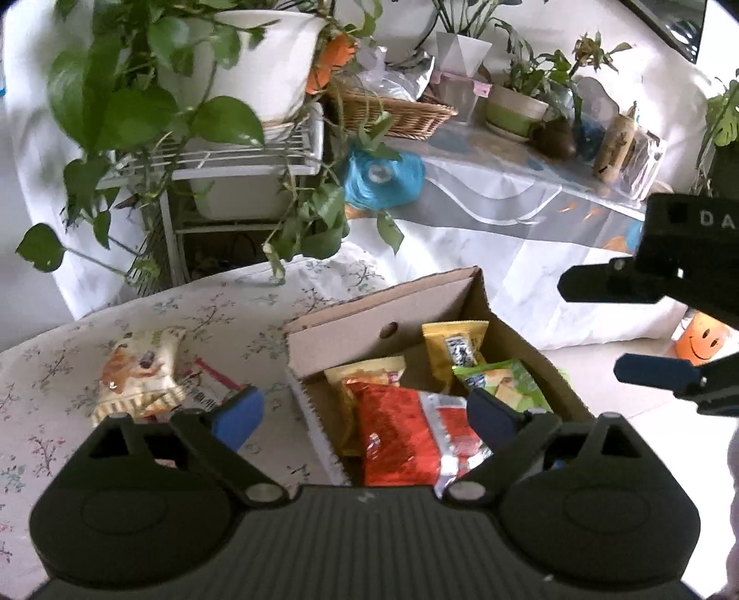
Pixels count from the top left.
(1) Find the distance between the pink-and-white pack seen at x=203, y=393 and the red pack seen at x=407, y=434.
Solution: roughly 18.0 centimeters
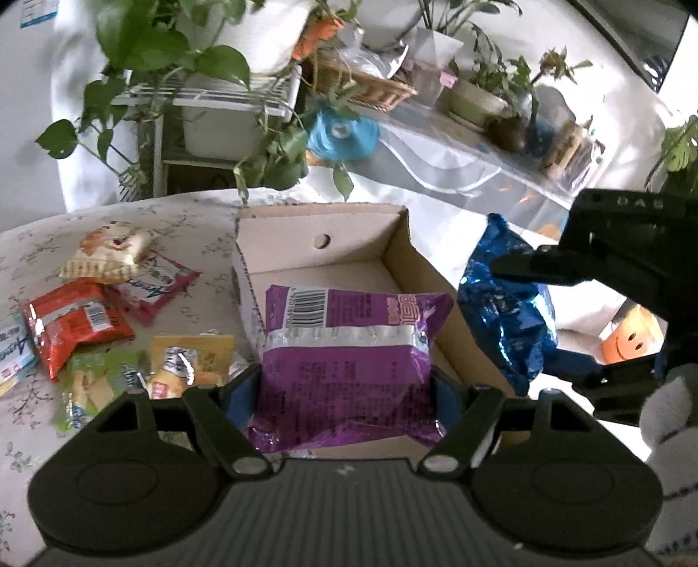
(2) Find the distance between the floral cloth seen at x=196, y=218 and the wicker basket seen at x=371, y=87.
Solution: roughly 33.7 centimeters
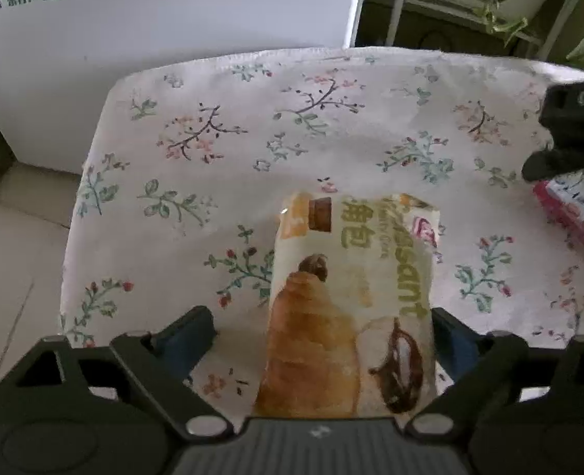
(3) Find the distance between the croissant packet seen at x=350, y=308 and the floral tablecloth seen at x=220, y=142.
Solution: roughly 14.3 centimeters
